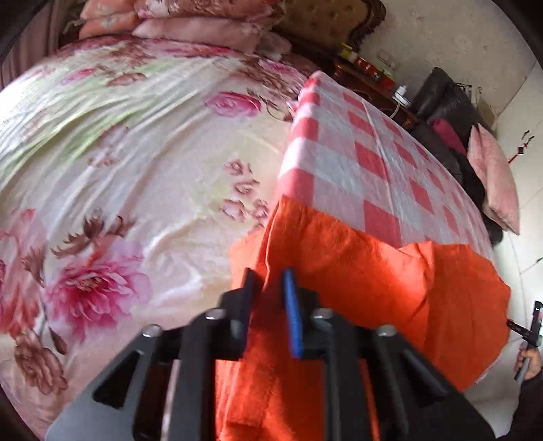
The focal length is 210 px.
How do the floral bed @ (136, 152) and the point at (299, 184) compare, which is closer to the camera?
the point at (299, 184)
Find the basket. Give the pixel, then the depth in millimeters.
not visible
